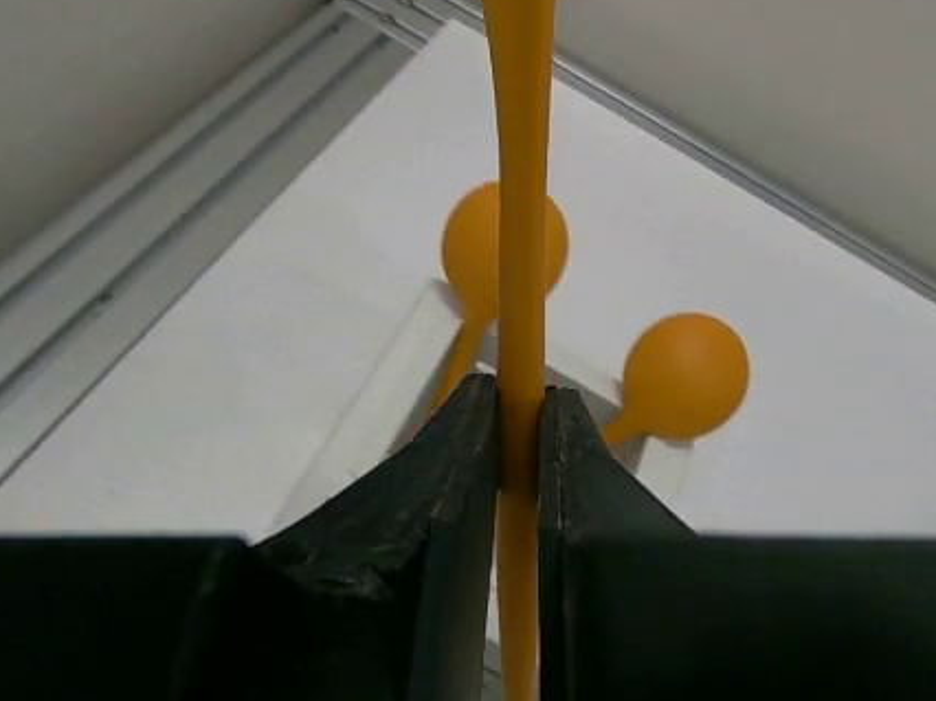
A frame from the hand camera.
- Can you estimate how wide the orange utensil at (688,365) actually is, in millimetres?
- Somewhere near 40 mm.
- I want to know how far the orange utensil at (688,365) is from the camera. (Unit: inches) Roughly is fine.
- Estimated at 11 in.
